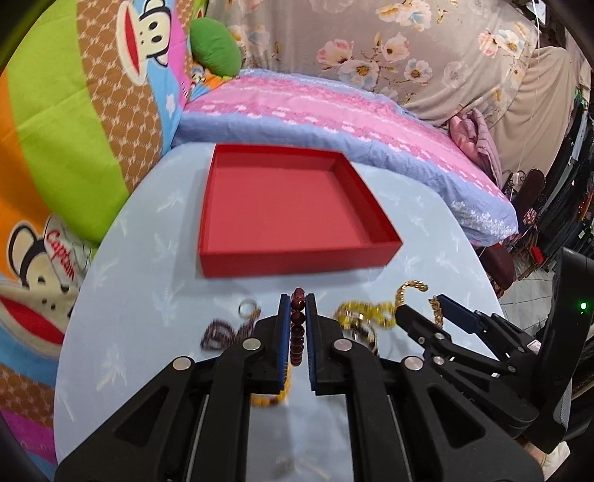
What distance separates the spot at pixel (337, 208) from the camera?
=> Approximately 37 cm.
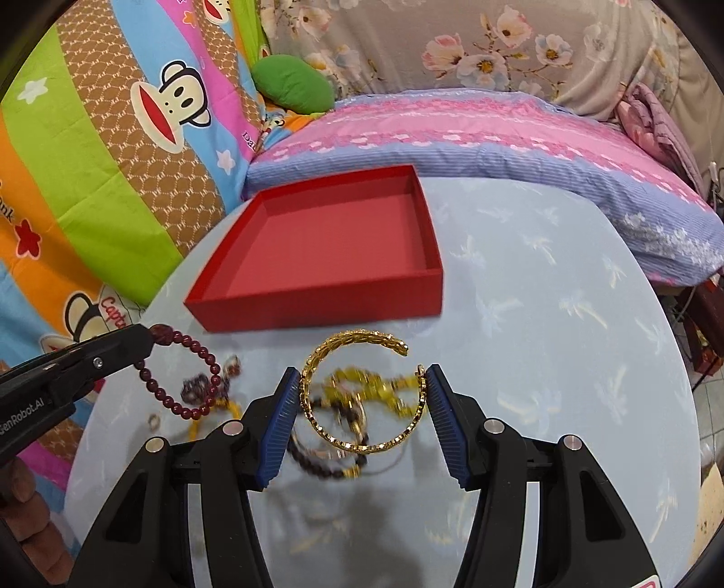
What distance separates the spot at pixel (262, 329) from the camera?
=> Approximately 25 cm.
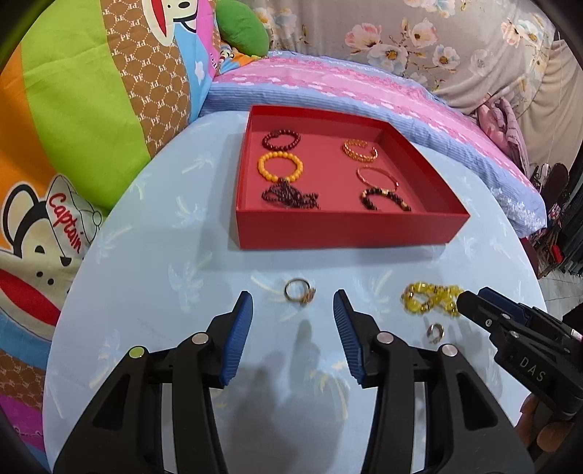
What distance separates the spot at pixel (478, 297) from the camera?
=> Approximately 12 cm.
